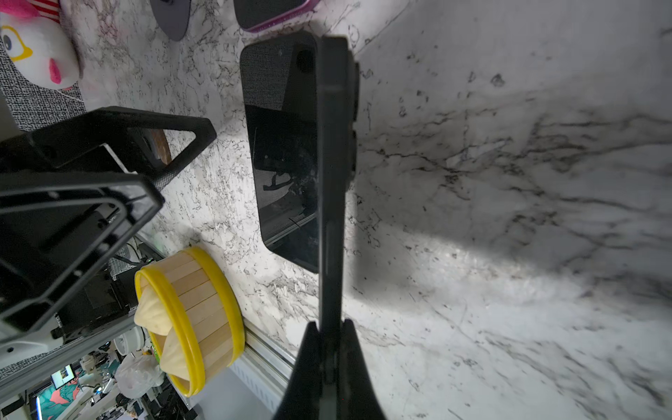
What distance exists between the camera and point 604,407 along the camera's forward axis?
98 mm

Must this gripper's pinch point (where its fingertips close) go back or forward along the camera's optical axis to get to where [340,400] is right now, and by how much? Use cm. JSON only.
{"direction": "back", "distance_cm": 3.0}

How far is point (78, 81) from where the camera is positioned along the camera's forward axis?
0.492m

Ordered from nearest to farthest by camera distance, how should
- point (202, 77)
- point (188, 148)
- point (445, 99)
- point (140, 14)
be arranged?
point (445, 99) < point (188, 148) < point (202, 77) < point (140, 14)

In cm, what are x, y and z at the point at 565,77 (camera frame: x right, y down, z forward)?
(8.2, -4.0, 8.0)

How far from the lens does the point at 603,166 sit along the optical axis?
0.264 feet

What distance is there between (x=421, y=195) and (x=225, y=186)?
191 millimetres

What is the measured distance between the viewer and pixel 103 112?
0.549 ft

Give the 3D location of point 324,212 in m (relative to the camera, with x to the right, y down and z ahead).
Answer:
(-0.001, 0.003, 0.066)

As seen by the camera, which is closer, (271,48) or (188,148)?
(271,48)

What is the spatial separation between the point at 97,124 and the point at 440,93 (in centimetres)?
22.5

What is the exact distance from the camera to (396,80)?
0.113m

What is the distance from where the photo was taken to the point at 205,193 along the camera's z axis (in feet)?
0.879

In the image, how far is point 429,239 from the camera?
124 millimetres

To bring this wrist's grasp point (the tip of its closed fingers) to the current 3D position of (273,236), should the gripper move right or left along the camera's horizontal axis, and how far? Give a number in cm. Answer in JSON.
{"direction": "left", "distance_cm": 4.3}

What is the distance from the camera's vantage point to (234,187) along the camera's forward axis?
0.748ft

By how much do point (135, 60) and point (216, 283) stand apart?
27.7 centimetres

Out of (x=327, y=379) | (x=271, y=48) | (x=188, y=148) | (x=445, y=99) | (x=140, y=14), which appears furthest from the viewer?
(x=140, y=14)

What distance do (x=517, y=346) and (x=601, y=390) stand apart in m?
0.028

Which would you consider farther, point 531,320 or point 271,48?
point 271,48

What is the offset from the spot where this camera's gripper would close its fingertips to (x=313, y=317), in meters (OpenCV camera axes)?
(-0.010, 0.045, 0.111)

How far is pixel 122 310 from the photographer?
0.413m

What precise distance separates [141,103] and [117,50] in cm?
7.9

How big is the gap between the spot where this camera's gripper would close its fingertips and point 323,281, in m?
0.035

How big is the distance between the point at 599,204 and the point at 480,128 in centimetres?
4.6

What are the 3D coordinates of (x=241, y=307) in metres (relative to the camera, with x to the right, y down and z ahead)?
(-0.105, 0.123, 0.291)

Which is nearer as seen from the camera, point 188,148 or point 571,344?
point 571,344
